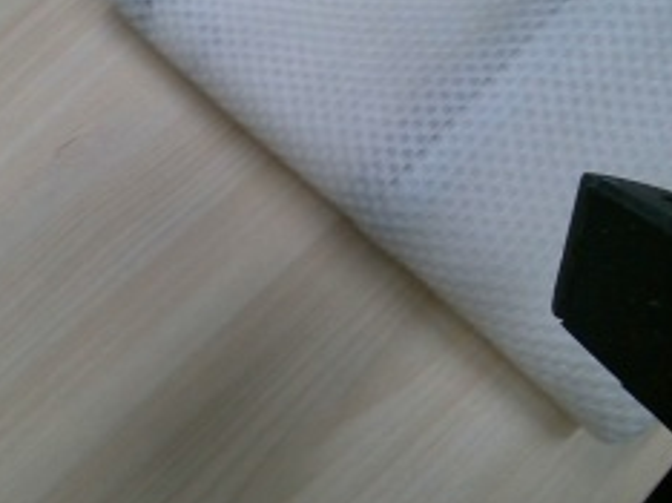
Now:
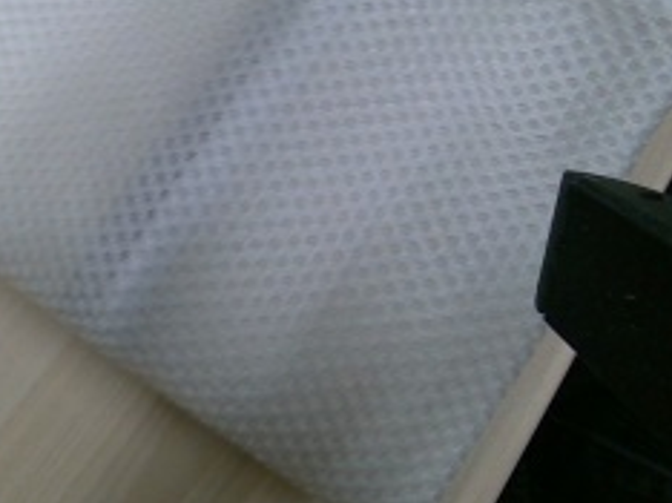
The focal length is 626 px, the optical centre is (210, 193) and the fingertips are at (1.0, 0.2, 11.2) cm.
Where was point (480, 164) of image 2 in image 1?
out of view
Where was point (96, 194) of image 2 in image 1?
[398, 101]
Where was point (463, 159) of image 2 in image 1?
out of view
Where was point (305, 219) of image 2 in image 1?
[585, 148]
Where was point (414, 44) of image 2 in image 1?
out of view
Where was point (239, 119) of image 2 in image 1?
[531, 60]
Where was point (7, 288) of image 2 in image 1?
[289, 171]
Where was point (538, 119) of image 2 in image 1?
out of view
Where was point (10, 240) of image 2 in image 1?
[314, 128]
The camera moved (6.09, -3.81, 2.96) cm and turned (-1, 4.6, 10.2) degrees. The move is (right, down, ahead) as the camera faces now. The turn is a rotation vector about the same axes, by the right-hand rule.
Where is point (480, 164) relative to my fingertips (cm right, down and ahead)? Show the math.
Same point in image 1: out of view, so can't triangulate
Depth by eye ≈ 15.9 cm
Right of the camera = (x − centre x) × depth ÷ focal length = (480 − 210) × 15.9 ÷ 626 = 6.9 cm
Down from the camera = (y − centre y) × depth ÷ focal length = (164 − 193) × 15.9 ÷ 626 = -0.7 cm
From the fingertips = (right, down, depth) − fingertips = (6.9, -0.7, 15.9) − (1.0, 0.2, 11.2) = (5.9, -0.9, 4.7) cm
Would closing now pinch that exact spot? no
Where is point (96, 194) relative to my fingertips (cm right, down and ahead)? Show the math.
Same point in image 1: (398, 101)
Lens distortion: small
Corrected for the turn = (398, 101) rotated by (1, -4.6, -10.2) degrees = (325, 65)
Disparity in x = 325 − 96 = 229 px
Pixels from centre = 325 − 210 = 115 px
Depth = (focal length × move right − pixels from centre × move ahead) ÷ disparity = (626 × 6.09 − 115 × 2.96) ÷ 229 = (3812.34 − 340.4) ÷ 229 = 3471.94 ÷ 229 = 15.2 cm
Right of the camera = (x − centre x) × depth ÷ focal length = (96 − 210) × 15.2 ÷ 626 = -2.8 cm
Down from the camera = (y − centre y) × depth ÷ focal length = (194 − 193) × 15.2 ÷ 626 = 0.0 cm
From the fingertips = (right, down, depth) − fingertips = (-2.8, 0.0, 15.2) − (1.0, 0.2, 11.2) = (-3.8, -0.2, 4.0) cm
Would closing now pinch that exact spot? no
